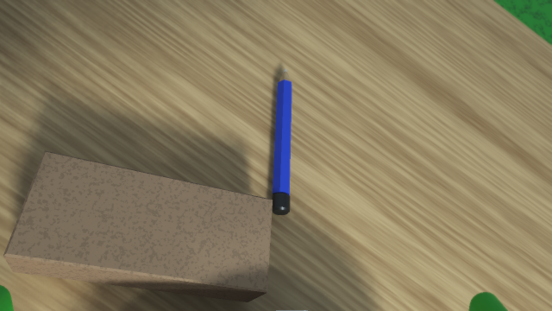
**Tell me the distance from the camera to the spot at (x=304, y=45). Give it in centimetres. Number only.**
28.3

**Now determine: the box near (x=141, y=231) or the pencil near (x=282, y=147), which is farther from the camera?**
pencil

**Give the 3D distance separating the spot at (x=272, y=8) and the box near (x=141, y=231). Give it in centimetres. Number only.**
19.2

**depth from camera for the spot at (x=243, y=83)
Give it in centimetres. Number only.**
24.7

